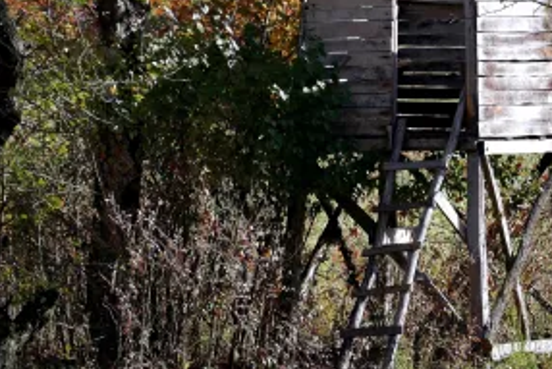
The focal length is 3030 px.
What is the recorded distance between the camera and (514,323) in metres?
32.4

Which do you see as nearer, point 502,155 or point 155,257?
point 155,257

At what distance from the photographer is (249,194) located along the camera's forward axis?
2861cm

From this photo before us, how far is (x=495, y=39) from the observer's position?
29785 millimetres

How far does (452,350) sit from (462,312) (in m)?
1.26

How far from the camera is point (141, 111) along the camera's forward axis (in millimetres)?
27718

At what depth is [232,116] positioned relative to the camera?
1095 inches

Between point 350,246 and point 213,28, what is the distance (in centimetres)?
403

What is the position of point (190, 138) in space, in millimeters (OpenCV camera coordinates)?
(-788, -426, 27932)

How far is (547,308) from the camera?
31745mm

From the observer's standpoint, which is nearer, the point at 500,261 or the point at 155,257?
the point at 155,257

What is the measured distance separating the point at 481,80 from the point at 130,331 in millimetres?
4937

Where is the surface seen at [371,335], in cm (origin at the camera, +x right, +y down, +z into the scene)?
(88, 138, 2782)

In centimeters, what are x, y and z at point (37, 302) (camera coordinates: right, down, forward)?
(-107, 53, 1371)

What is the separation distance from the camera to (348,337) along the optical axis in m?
28.1

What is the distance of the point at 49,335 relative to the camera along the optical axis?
28.0m

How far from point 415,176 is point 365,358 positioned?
2.93m

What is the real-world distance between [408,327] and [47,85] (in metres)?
13.1

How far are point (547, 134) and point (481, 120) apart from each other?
4.75ft

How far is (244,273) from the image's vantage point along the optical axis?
90.3 feet
